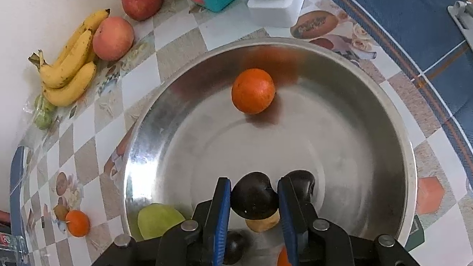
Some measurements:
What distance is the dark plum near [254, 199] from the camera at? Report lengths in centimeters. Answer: About 10.9 centimeters from the camera.
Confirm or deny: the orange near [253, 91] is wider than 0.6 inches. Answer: yes
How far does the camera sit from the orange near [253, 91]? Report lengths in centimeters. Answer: Roughly 16.3 centimeters.
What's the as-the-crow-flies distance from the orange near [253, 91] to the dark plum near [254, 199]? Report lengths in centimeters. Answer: 8.4 centimeters or so.
